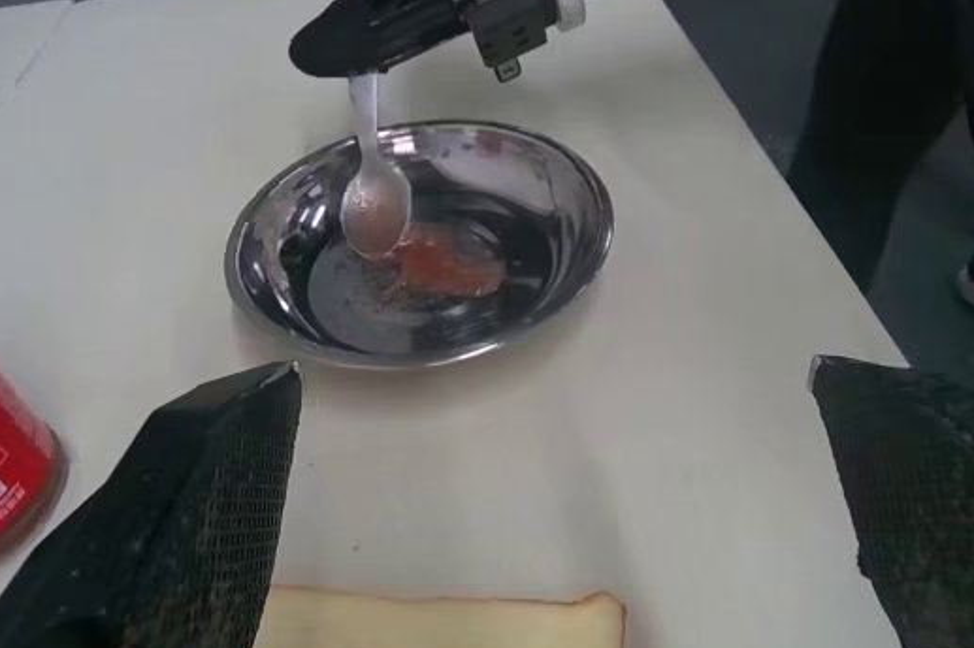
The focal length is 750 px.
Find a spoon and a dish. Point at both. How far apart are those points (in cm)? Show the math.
Spoon: pixel (375, 181), depth ≈ 30.3 cm
Dish: pixel (517, 238), depth ≈ 28.9 cm
Offset in the image plane ≈ 6.2 cm
Depth offset = 30.3 − 28.9 = 1.4 cm
Distance = √(offset in the image plane² + depth offset²) = √(6.2² + 1.4²) = 6.4 cm
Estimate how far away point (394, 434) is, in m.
0.234
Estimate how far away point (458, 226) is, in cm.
29.8
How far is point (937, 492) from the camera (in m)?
0.073
